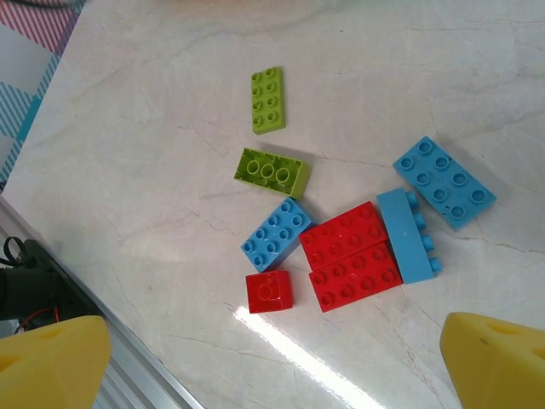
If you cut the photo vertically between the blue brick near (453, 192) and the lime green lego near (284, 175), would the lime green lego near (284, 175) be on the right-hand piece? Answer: No.
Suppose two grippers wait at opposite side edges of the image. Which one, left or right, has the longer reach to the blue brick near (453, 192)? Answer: Left.
